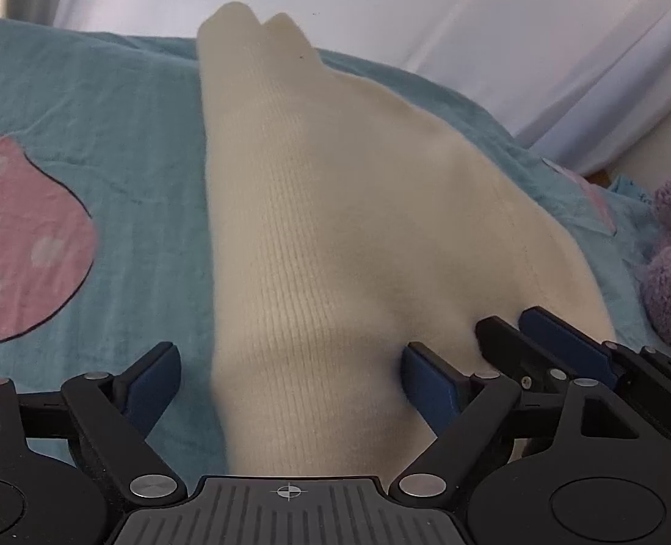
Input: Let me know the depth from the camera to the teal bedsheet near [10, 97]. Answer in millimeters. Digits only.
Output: 172
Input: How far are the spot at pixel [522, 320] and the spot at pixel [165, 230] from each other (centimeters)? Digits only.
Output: 16.7
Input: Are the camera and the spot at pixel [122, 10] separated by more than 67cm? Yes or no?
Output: No.
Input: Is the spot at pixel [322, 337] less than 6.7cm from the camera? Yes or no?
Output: No.
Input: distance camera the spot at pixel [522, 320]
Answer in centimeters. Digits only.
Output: 20.4
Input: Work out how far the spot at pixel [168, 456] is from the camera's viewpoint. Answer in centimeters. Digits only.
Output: 13.9
